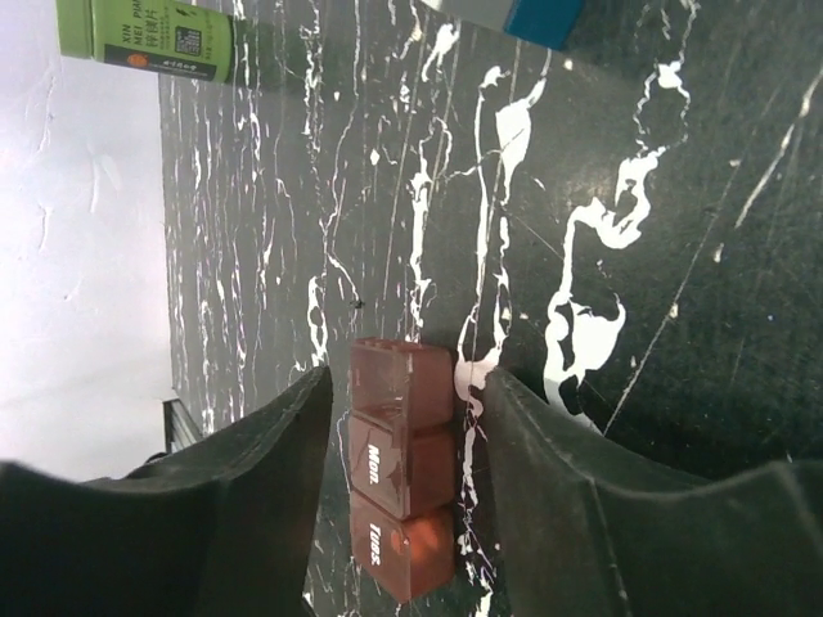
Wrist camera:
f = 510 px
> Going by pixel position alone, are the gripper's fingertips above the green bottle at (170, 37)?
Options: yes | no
no
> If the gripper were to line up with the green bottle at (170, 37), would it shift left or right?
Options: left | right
left
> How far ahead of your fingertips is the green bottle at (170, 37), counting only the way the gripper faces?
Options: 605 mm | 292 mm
292 mm
